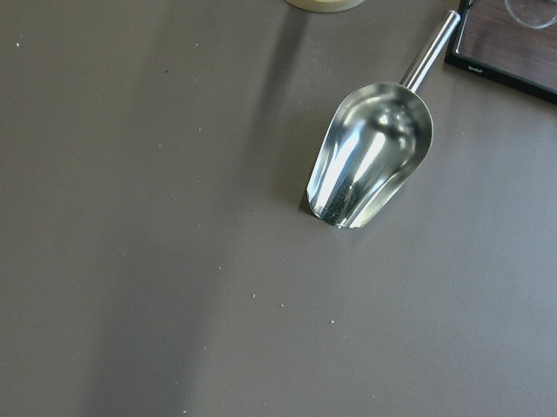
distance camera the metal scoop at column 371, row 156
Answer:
About 0.399 m
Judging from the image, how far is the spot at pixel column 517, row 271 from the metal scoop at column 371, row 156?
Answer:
About 0.197 m
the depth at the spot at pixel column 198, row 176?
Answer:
About 0.400 m
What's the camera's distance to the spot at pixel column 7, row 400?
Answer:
About 0.351 m
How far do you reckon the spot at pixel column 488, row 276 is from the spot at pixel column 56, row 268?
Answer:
About 0.426 m
